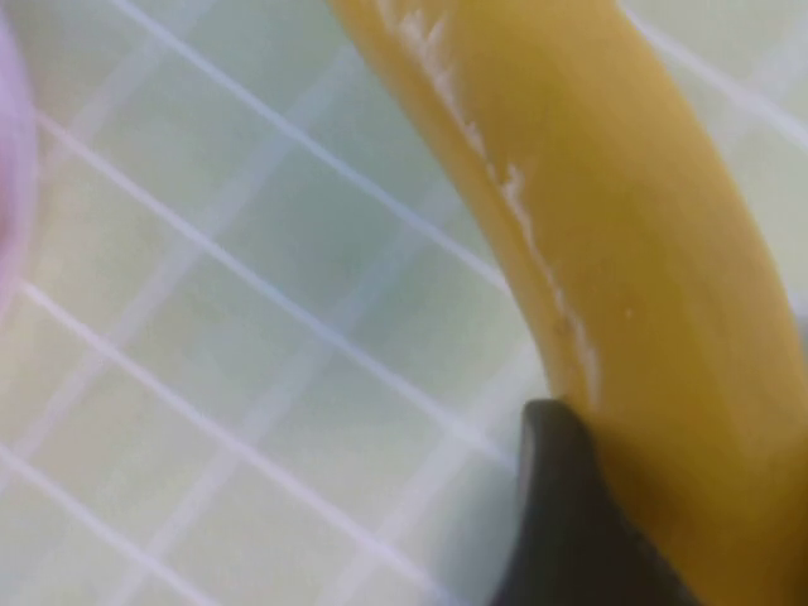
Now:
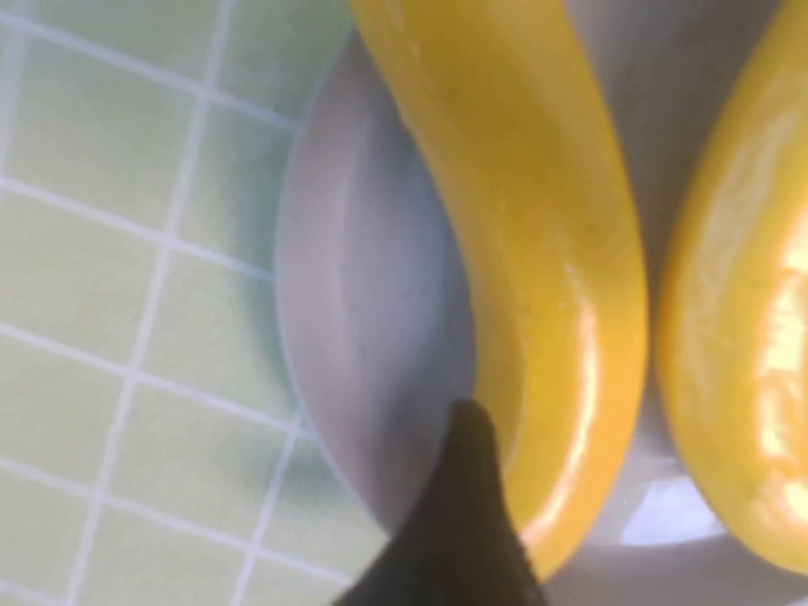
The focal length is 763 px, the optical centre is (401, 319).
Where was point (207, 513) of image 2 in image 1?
out of view
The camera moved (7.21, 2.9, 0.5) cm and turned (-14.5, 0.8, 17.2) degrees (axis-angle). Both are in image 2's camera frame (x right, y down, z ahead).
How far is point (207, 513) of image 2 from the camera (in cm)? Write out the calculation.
Same point in image 1: out of view, so can't triangulate
Depth ≈ 23.5 cm
